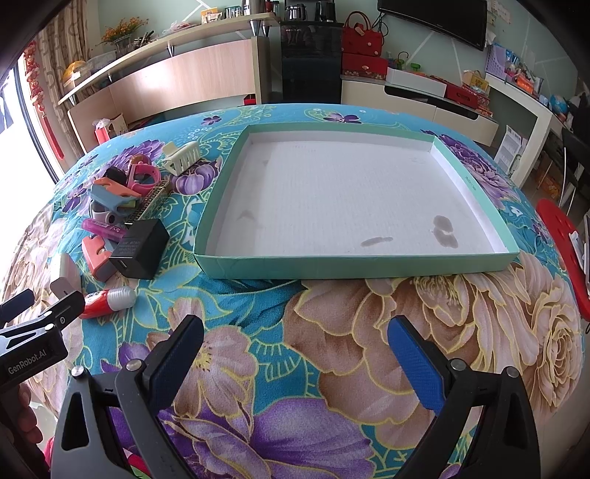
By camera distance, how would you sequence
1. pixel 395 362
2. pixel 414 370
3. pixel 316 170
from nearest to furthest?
pixel 414 370
pixel 395 362
pixel 316 170

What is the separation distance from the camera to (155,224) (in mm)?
178

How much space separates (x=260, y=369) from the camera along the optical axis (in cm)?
12.8

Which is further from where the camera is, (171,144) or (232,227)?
(171,144)

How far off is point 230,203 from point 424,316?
0.667ft

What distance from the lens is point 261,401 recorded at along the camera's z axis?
0.115 meters

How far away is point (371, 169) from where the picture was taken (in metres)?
0.253

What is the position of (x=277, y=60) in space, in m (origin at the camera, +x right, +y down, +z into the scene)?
(-0.105, -1.261, 1.075)

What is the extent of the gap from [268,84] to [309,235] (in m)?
1.328

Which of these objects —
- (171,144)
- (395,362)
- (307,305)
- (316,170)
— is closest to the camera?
(395,362)

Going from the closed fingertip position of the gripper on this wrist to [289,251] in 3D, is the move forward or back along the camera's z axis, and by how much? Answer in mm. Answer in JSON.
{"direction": "forward", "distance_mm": 54}

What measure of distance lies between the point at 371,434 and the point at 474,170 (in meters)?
0.392

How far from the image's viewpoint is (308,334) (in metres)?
0.142

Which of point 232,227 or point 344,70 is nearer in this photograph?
point 232,227

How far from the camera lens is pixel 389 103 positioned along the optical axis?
1067 mm

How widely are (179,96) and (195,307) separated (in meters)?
1.633

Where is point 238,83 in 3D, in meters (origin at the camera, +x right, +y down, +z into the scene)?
(-0.353, -1.080, 1.110)

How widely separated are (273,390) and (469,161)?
433mm

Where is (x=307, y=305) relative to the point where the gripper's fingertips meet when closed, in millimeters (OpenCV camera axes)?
(9, 0, 26)

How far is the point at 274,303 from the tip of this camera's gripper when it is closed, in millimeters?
32

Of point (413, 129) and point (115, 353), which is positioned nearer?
point (115, 353)

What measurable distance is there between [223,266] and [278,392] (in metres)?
0.092

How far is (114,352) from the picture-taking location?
0.127 meters

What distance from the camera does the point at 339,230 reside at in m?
0.194

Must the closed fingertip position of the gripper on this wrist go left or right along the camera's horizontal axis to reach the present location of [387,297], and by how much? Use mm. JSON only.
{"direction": "right", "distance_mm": 68}

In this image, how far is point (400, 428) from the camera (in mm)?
97

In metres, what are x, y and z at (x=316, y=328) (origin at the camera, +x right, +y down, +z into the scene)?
(0.015, 0.050, 0.144)
